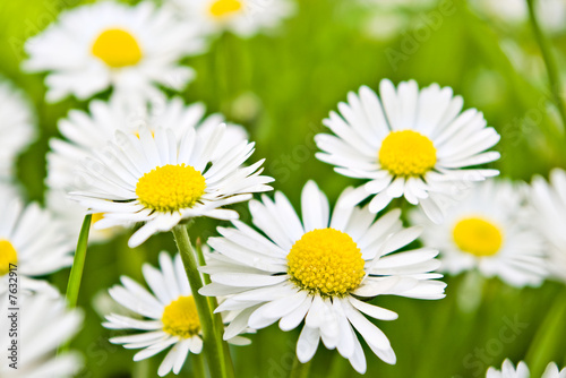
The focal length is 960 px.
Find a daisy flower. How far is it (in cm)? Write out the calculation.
Position in the image: (318, 272)
Opposite edges: (203, 267), (443, 283)
Apparent size = sqrt((443 - 203)^2 + (283 - 267)^2) = 241 px
True size ≈ 2.4 cm
Distance = focal length * true size / apparent size = 960 * 2.4 / 241 = 9.6 cm
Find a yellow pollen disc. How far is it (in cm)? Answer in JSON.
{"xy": [326, 263], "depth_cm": 9.8}
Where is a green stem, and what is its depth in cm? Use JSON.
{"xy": [78, 264], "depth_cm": 9.2}
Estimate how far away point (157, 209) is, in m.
0.098
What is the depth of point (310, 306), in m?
0.095
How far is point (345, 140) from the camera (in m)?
0.116
